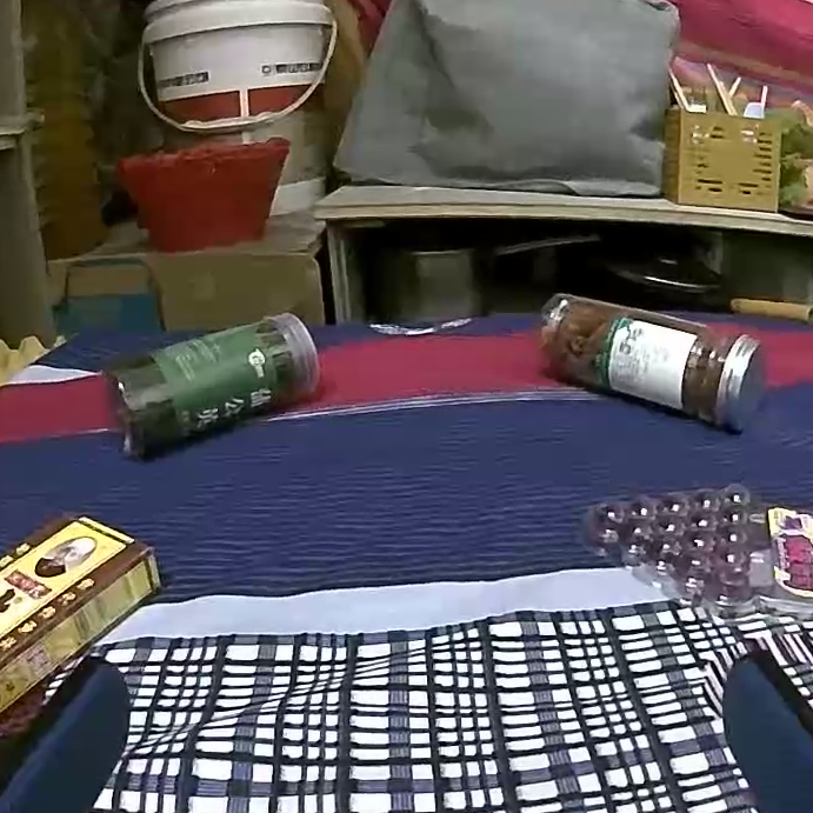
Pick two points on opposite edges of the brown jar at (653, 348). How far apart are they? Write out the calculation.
Real size ≈ 5.6 cm
Endpoints: (641, 402), (661, 315)
Size in pixels = √((661 - 641)² + (402 - 315)²) = 89 px
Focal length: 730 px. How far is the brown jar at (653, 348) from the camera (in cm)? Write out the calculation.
Distance from the camera = focal length · real size / size in pixels = 730 · 5.6 / 89 = 45.9 cm
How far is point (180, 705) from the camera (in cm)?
23.9
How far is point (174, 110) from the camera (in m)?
0.96
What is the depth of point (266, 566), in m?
0.32
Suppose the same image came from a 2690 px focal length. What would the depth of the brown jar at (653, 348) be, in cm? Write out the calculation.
Distance from the camera = focal length · real size / size in pixels = 2690 · 5.6 / 89 = 169.3 cm
